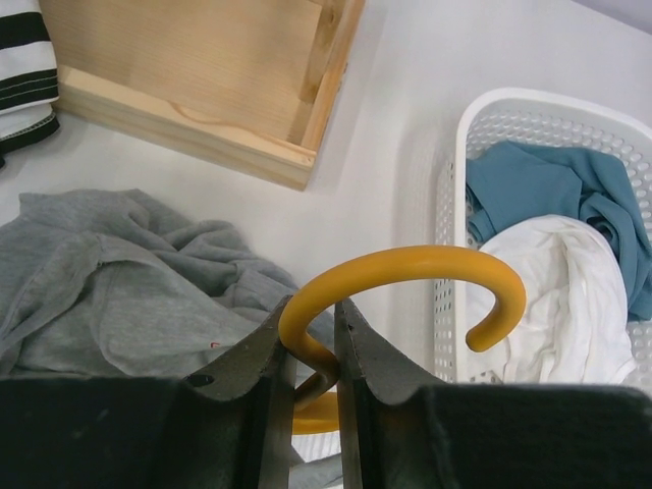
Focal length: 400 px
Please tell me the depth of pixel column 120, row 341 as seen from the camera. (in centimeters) 24.0
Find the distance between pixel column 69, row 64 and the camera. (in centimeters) 36.1
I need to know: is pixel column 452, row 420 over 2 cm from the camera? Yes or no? yes
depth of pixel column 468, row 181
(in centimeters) 39.1
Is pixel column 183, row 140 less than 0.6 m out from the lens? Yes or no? yes
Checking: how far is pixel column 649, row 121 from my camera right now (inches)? 20.1
